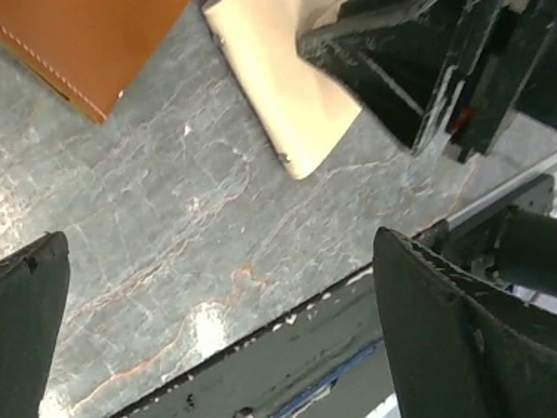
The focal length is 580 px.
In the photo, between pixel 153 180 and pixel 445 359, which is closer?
pixel 445 359

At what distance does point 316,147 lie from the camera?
1.031 ft

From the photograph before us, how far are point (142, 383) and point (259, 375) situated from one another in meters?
0.082

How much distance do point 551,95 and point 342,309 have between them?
21.1 centimetres

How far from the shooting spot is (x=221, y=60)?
0.890 ft

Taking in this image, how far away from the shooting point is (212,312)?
30.5 cm

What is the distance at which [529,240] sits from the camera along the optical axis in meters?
0.475

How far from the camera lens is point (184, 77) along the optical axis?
10.16 inches

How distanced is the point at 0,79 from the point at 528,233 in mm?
412

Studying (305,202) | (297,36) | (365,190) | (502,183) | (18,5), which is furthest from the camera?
(502,183)

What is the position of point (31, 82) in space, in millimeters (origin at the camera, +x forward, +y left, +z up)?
(209, 93, 48)

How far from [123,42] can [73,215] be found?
0.243 feet

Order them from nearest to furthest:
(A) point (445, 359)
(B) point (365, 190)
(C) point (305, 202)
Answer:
1. (A) point (445, 359)
2. (C) point (305, 202)
3. (B) point (365, 190)

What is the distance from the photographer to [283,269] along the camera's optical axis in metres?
0.337

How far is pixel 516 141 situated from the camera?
0.518 metres

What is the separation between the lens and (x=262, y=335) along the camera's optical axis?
1.103 ft

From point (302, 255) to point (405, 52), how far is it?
144mm

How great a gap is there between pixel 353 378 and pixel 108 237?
225 millimetres

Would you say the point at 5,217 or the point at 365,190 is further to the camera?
the point at 365,190

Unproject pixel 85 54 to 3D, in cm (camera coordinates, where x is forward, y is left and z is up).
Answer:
(20.6, 7.1, 5.7)

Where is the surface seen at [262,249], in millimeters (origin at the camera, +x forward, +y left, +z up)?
(321, 9, -22)

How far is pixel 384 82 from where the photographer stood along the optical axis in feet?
0.851

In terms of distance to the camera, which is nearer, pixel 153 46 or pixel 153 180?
pixel 153 46
